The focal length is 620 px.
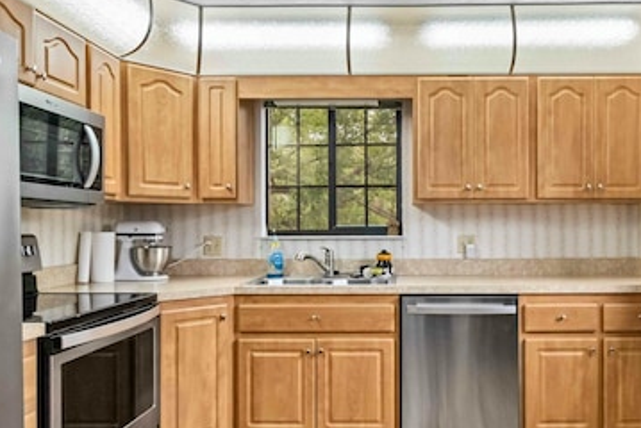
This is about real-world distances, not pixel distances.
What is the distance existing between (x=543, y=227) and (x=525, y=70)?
966 millimetres

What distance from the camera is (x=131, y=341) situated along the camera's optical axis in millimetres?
2630

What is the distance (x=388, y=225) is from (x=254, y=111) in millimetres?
1089

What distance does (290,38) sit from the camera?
352 centimetres

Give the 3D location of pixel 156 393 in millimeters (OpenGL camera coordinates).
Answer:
(-744, -828, -2910)

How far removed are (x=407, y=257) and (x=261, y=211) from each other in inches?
37.7

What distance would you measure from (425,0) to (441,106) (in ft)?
1.87

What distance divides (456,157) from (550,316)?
1.03 m

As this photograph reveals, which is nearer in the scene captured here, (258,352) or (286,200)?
(258,352)

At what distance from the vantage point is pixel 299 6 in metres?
3.50

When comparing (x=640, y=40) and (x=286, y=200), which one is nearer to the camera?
(x=640, y=40)

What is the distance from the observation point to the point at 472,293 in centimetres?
308

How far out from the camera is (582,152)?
338 cm

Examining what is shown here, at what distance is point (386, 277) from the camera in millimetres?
3420

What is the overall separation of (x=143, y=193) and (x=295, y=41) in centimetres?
117

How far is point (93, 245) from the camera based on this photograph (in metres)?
3.38

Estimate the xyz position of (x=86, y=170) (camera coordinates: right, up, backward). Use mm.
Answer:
(-982, 181, -2778)

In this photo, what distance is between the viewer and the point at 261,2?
137 inches

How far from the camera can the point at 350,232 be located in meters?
3.87

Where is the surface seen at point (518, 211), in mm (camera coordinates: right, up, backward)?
(1230, 17, -3713)
